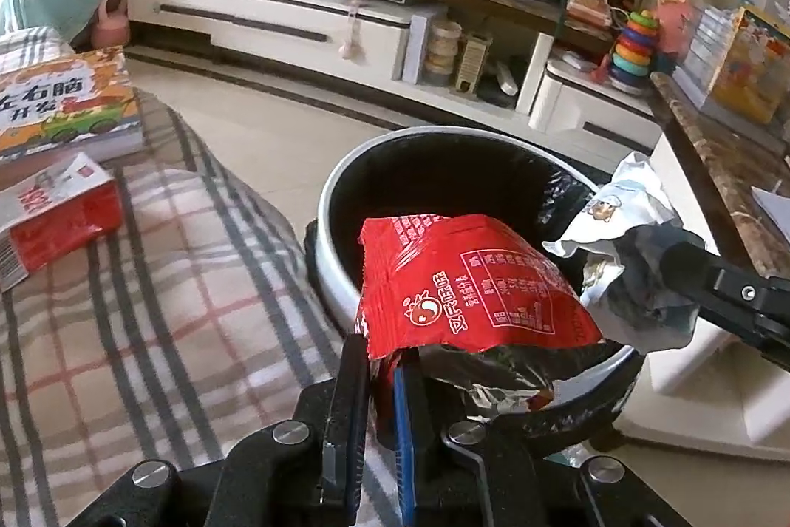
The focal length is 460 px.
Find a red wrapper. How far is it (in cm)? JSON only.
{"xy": [470, 292], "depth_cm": 10.6}
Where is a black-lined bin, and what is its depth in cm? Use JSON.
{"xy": [455, 188], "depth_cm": 32.9}
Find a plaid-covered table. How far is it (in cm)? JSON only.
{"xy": [115, 336], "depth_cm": 17.8}
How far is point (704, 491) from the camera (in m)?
0.564
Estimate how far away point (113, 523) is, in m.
0.052
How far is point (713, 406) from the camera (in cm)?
61.9
